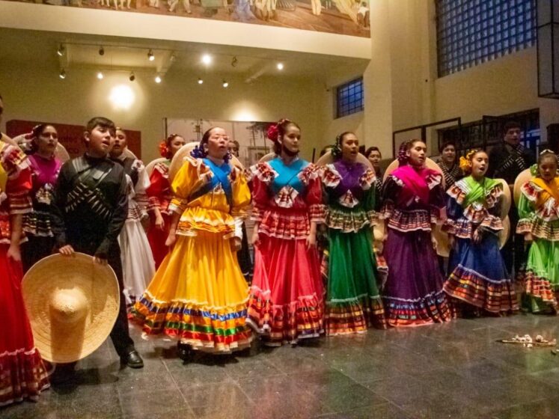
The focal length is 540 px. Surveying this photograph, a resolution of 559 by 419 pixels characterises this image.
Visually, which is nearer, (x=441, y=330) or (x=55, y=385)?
(x=55, y=385)

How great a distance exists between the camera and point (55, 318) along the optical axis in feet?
10.5

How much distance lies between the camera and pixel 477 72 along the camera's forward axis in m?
9.93

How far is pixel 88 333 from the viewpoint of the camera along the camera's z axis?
3303 mm

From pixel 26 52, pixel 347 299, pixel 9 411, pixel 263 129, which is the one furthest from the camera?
pixel 263 129

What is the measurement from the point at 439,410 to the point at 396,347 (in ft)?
3.97

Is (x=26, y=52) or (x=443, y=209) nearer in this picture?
(x=443, y=209)

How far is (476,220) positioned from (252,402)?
306cm

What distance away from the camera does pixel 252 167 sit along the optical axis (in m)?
4.24

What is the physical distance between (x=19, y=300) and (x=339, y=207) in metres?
2.56

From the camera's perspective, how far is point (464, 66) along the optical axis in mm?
10435

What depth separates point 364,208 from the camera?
4659 millimetres

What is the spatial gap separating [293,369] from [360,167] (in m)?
1.86

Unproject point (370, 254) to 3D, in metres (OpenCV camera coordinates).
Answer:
(0.77, 0.38, 4.66)

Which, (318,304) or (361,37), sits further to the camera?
(361,37)

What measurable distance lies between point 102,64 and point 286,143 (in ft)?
28.1

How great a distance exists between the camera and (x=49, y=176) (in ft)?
13.4

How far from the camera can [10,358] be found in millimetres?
2942

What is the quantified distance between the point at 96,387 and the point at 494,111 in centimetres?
844

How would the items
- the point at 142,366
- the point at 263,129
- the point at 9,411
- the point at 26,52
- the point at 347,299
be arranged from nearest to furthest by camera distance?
1. the point at 9,411
2. the point at 142,366
3. the point at 347,299
4. the point at 26,52
5. the point at 263,129

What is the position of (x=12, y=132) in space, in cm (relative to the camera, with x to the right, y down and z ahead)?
(-492, -141, 992)

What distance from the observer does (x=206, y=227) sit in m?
3.77

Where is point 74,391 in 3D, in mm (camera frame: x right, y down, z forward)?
(-1206, 1072, 3173)
